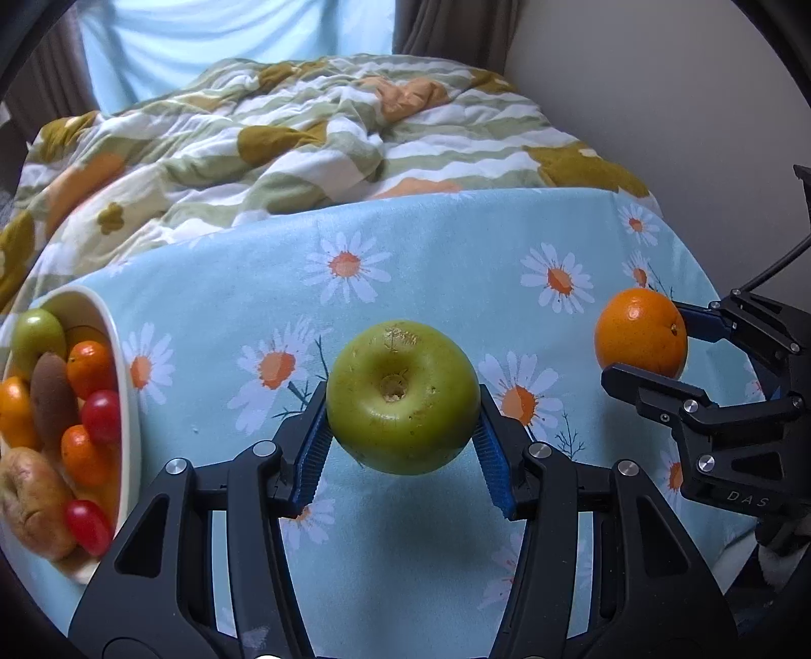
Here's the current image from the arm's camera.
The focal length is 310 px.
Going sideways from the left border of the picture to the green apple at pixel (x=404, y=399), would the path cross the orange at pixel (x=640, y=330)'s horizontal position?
No
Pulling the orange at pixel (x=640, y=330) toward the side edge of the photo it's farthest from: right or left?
Left
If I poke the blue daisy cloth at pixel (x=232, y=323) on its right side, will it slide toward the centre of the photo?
No
